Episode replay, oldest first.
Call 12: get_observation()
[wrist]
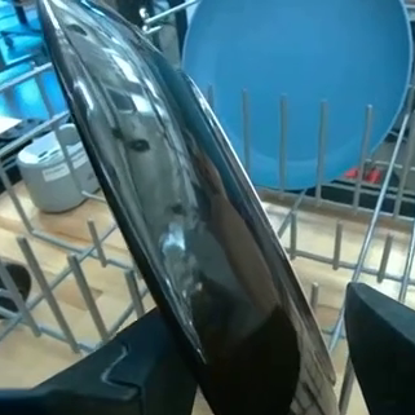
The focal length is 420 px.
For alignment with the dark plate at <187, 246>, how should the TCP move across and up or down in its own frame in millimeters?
left: 22 millimetres, then up: 26 millimetres
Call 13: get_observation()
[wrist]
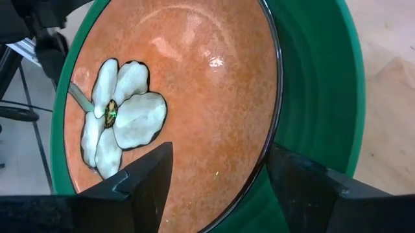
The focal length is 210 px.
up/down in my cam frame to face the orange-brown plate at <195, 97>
up
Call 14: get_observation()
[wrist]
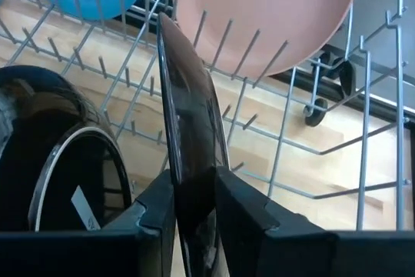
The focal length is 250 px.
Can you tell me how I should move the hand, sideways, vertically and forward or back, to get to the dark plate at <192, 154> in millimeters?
left: 5 millimetres, then up: 14 millimetres, then back: 5 millimetres
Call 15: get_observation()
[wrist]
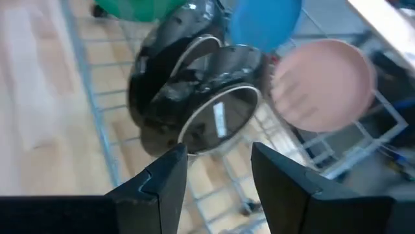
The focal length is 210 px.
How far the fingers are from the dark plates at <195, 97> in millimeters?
approx. 131 millimetres
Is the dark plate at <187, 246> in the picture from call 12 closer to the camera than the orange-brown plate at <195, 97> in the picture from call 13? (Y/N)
Y
